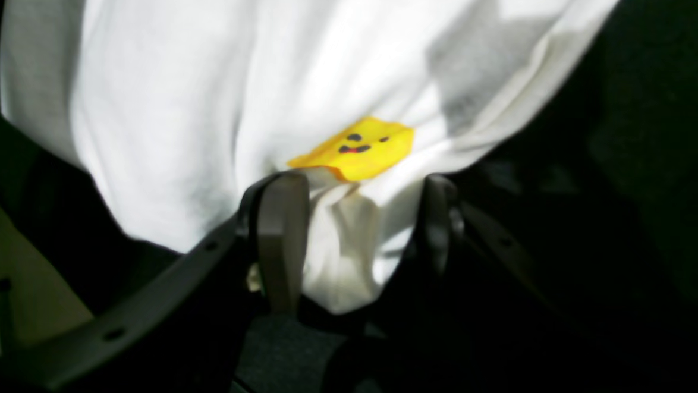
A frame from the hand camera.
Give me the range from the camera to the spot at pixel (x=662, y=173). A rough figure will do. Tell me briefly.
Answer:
Approximately 10 cm.
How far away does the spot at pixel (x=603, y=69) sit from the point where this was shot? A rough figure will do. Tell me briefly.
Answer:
Close to 10 cm.
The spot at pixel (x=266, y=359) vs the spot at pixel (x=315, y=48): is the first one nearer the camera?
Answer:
no
